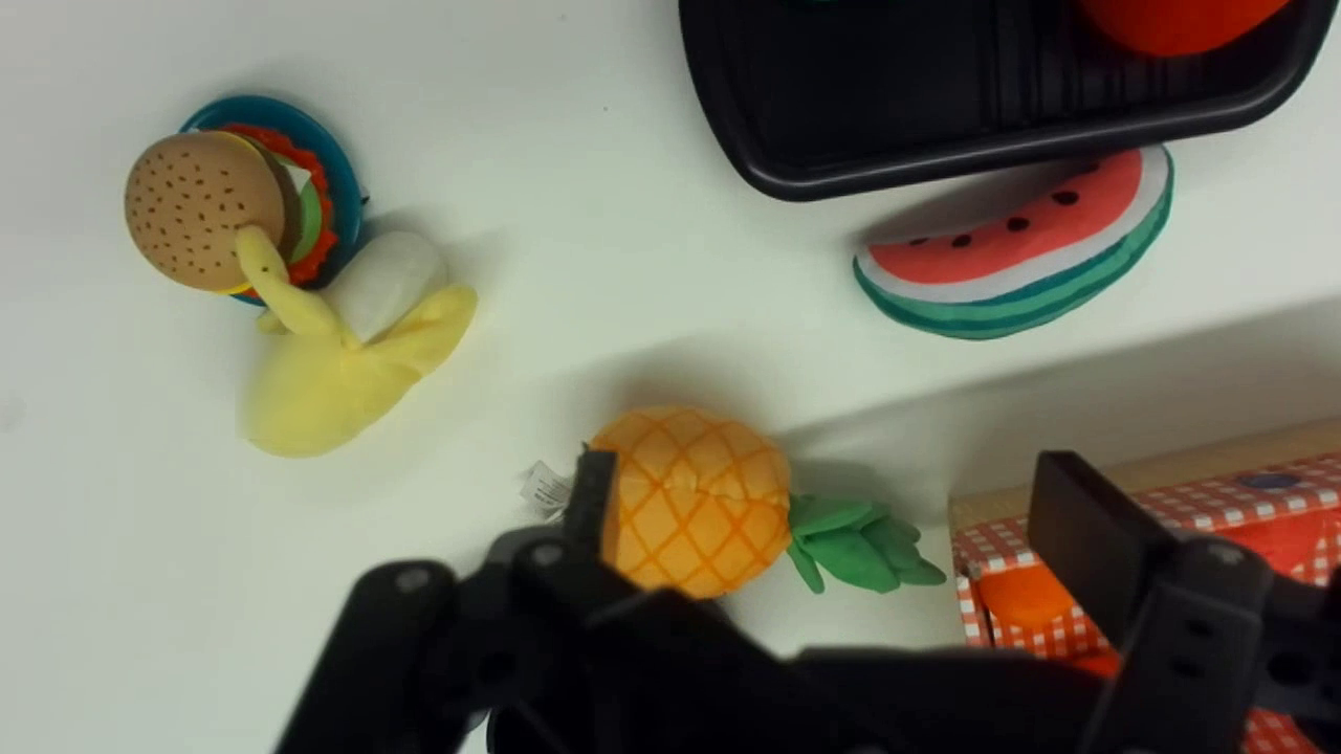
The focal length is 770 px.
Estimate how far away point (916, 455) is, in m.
0.390
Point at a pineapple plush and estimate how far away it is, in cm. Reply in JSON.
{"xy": [705, 516], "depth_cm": 32.0}
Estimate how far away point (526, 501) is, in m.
0.413
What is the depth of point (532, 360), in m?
0.391
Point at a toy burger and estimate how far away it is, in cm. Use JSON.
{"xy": [254, 169], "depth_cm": 31.9}
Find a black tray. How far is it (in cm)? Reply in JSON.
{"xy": [867, 95], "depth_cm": 34.2}
